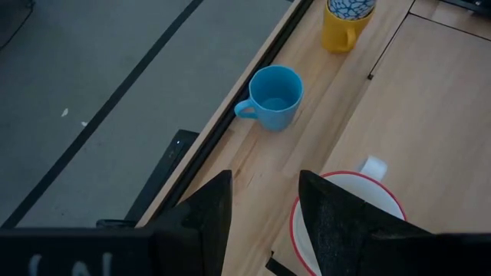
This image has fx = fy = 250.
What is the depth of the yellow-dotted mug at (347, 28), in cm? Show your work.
True size: about 7.2 cm
Endpoints: (323, 25), (361, 31)
Apparent size = sqrt((361 - 323)^2 + (31 - 25)^2) = 38 px
Depth = focal length * true size / apparent size = 250 * 7.2 / 38 = 47.4 cm
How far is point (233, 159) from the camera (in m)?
0.468
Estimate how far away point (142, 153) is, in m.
1.437
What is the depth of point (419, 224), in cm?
26.9
